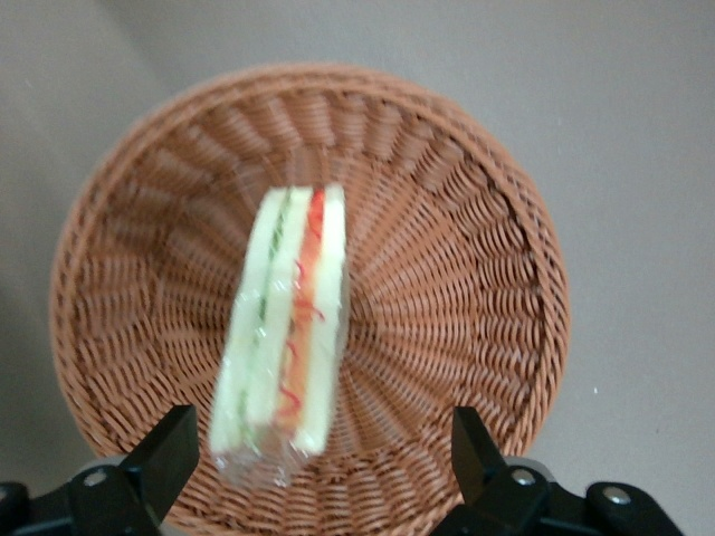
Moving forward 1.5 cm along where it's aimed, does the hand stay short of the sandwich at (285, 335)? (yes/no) yes
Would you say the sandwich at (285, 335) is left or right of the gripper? It's left for the sandwich at (285, 335).
